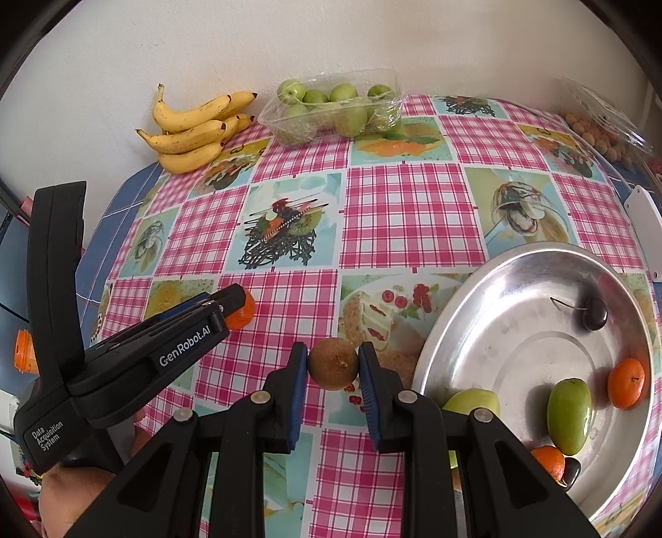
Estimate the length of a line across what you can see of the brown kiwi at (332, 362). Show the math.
Physical size ≈ 2.5 cm
Endpoints: (332, 337), (332, 390)
Size in the image = 390 − 337 = 53 px
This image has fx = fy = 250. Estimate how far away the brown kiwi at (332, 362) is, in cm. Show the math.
Depth = focal length × physical size / size in the image = 250 × 2.5 / 53 = 11.8 cm
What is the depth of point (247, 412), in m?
0.069
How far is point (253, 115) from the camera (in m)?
0.378
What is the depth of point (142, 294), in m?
0.271
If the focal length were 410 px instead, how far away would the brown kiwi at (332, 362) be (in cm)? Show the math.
Depth = focal length × physical size / size in the image = 410 × 2.5 / 53 = 19.3 cm
